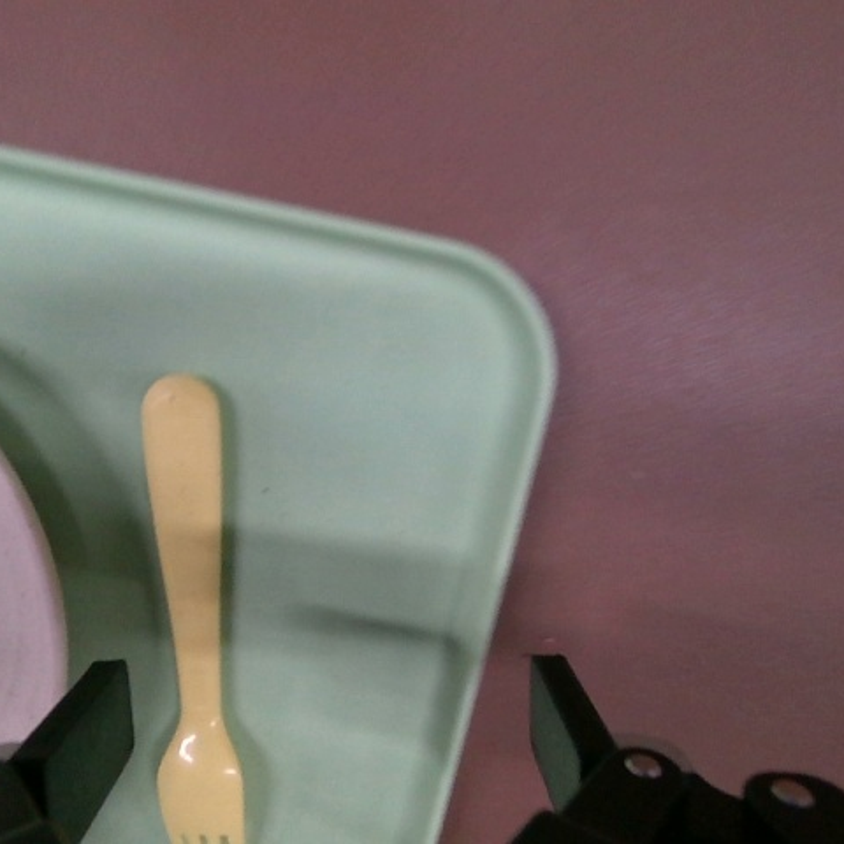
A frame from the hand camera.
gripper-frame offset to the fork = Left: 1.6 inches, down: 1.7 inches, forward: 1.0 inches
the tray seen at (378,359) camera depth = 7.1 inches
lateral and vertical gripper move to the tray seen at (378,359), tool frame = Right: 0.5 inches, up: 2.9 inches
